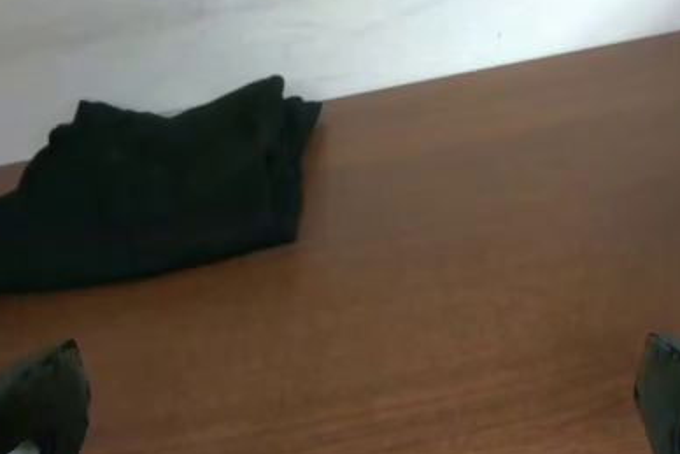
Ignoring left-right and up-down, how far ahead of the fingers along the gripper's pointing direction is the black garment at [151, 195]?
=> 13.8 inches
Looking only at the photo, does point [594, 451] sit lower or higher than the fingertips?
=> lower
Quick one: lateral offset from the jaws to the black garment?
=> 7.2 inches left
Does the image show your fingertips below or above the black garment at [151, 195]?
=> below
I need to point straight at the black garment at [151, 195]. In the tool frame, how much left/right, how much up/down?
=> 7.2 inches left and 6.4 inches down
